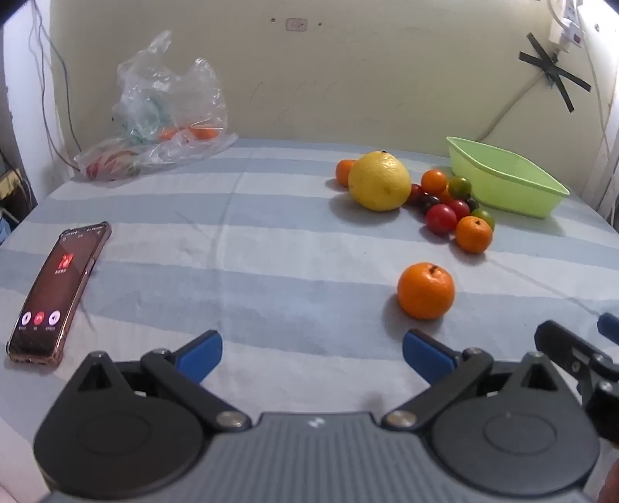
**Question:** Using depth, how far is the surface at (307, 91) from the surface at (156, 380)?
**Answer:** The direct distance between the surface at (307, 91) and the surface at (156, 380) works out to 50 centimetres.

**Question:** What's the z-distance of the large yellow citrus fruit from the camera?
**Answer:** Measured from the camera, the large yellow citrus fruit is 26 centimetres away.

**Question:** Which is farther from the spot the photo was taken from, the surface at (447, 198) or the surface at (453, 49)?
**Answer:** Measured from the camera, the farther of the surface at (447, 198) and the surface at (453, 49) is the surface at (453, 49).

